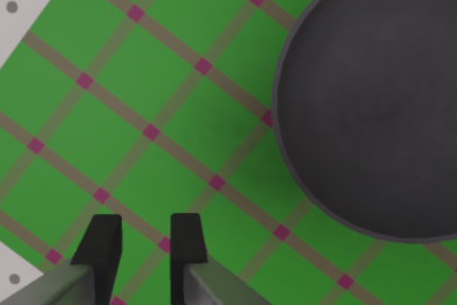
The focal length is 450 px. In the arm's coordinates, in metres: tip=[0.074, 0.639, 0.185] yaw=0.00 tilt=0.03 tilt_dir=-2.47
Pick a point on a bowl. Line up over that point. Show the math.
Bowl: at (393, 97)
Going straight down, the gripper lands at: (162, 151)
Offset right in the picture ≈ 0.134 m
Offset up in the picture ≈ 0.032 m
Picture right, in the arm's axes = (cos(yaw), sin(yaw)) = (cos(0.00), sin(0.00)) = (1.000, 0.000)
Picture up, in the arm's axes = (-sin(yaw), cos(yaw)) = (0.000, 1.000)
Move = offset right × picture right + offset up × picture up = 0.134 × (1.000, 0.000) + 0.032 × (0.000, 1.000) = (0.134, 0.032) m
Goal = tip + move = (0.074, 0.639) + (0.134, 0.032) = (0.208, 0.671) m
Length of the move = √(0.134² + 0.032²) = 0.138 m
Lined up already (within 0.02 m)? 0.138 ≥ 0.02, so no
